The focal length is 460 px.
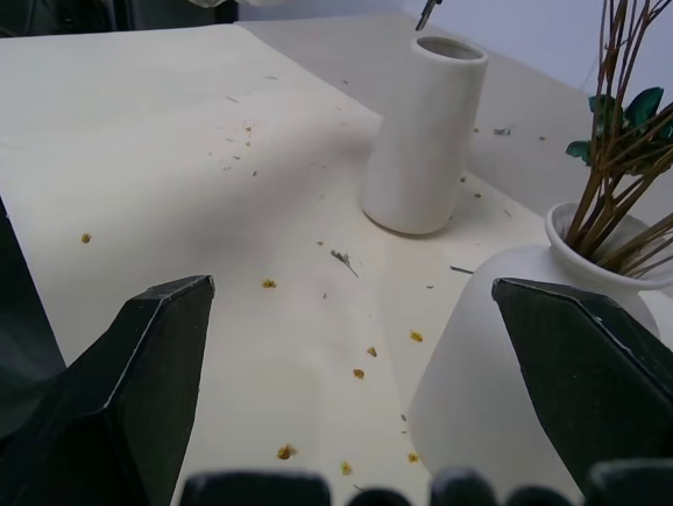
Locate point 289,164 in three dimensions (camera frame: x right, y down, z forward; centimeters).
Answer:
(-4.4, -8.2, 42.9)

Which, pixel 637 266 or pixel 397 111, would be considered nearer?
pixel 637 266

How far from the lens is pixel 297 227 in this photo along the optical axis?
1.184 ft

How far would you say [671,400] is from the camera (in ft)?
0.20

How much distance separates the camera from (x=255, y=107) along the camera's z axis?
20.13 inches

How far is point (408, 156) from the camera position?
1.087ft

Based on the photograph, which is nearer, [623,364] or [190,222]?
[623,364]

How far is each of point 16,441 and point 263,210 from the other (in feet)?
1.06

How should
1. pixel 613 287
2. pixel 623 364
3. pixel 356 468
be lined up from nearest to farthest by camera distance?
pixel 623 364 → pixel 613 287 → pixel 356 468

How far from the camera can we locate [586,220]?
0.567 ft

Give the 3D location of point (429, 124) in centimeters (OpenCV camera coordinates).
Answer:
(6.3, -8.7, 31.4)

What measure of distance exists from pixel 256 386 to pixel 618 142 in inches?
7.87

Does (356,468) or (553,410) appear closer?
(553,410)

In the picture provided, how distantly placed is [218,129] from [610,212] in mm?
382

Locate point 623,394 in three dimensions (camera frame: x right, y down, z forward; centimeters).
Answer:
(4.1, 2.0, 6.8)

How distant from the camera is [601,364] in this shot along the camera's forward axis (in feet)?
0.24

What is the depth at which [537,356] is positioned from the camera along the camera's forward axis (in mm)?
90

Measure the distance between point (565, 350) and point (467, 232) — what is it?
320 mm

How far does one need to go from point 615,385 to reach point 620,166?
116mm

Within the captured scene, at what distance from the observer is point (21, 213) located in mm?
323

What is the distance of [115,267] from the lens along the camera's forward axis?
29.9cm

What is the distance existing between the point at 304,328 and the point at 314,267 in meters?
0.06

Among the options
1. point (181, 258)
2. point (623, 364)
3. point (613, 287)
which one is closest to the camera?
point (623, 364)
